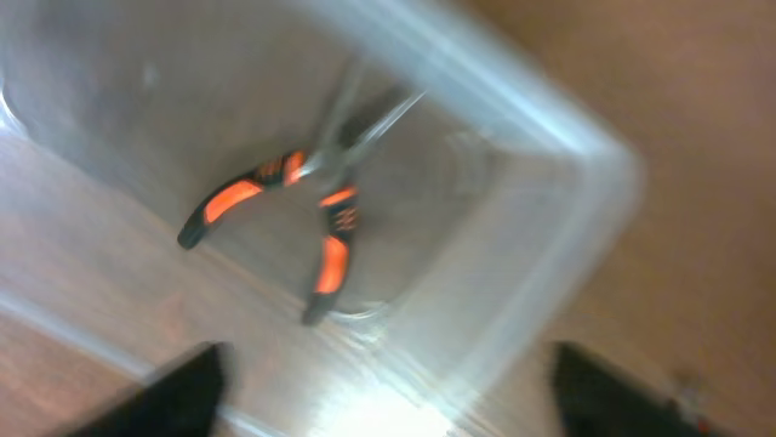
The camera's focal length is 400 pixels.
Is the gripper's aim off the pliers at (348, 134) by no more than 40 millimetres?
yes
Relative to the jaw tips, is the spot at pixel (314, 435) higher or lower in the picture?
lower
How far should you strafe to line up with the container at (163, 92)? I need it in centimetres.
left: 13.3
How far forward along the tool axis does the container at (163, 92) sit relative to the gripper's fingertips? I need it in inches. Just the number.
6.7
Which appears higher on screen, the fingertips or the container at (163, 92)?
the container at (163, 92)
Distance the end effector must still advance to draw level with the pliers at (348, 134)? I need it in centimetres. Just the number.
16.7
